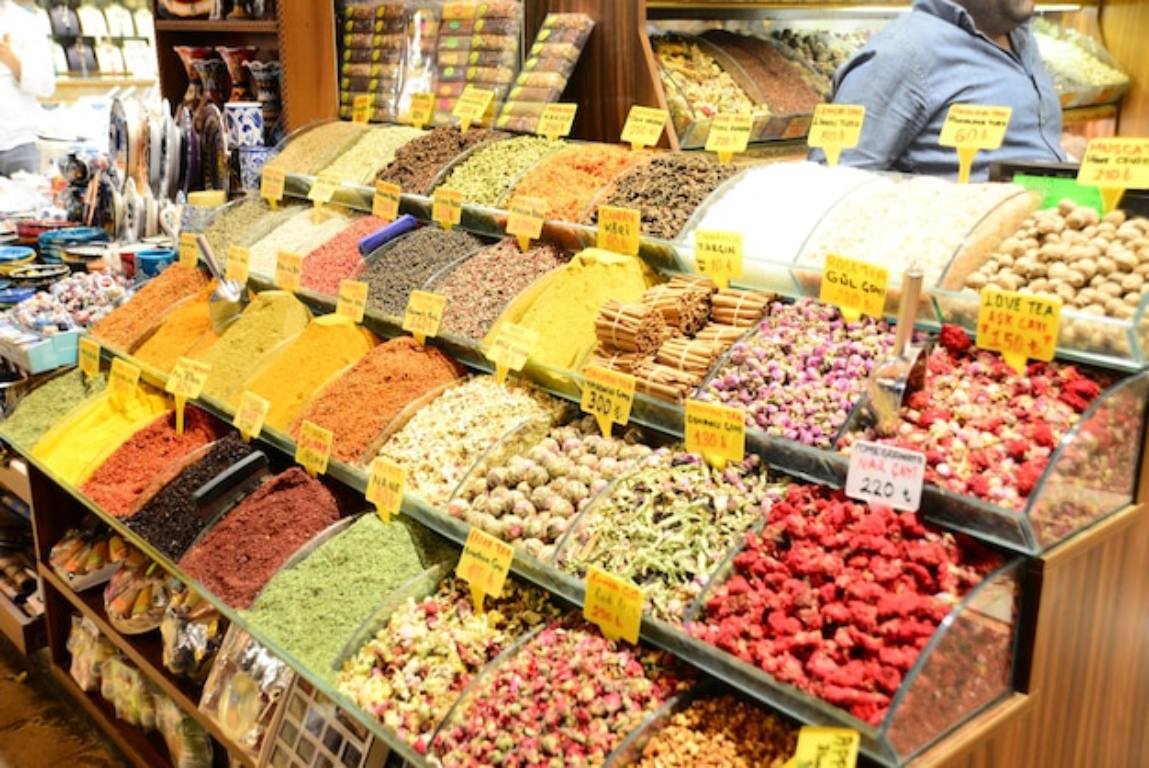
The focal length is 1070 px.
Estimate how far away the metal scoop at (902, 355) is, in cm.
164.4
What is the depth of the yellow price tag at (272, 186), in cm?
349.0
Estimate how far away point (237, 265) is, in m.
3.12
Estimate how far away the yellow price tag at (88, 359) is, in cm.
326.4
